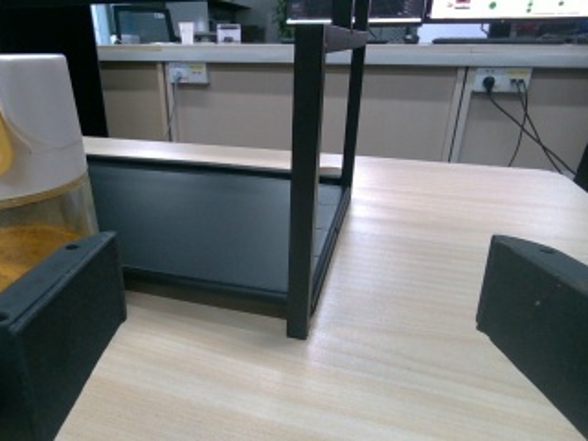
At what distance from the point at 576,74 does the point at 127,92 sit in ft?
5.027

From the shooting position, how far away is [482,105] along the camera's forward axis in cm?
134.8

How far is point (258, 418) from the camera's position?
17.2 cm

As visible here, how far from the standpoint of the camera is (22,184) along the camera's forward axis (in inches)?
6.00

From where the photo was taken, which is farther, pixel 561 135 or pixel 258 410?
pixel 561 135

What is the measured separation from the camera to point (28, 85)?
14.5 centimetres

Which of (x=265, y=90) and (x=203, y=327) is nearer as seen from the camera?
(x=203, y=327)

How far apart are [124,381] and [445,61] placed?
1.377 metres

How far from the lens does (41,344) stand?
58 mm

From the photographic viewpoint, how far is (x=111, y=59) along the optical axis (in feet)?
4.894

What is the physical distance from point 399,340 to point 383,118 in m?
1.310

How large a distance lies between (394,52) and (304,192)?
1.281m

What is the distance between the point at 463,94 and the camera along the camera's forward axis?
1.343 meters

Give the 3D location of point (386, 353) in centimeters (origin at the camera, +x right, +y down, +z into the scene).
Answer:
(4.9, 7.1, 21.6)

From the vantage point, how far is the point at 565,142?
4.416ft

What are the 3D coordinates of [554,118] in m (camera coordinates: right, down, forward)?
(0.817, -0.322, 1.323)

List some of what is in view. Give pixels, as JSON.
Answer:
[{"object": "jar", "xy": [2, 166]}]

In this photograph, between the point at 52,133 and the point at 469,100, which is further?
the point at 469,100
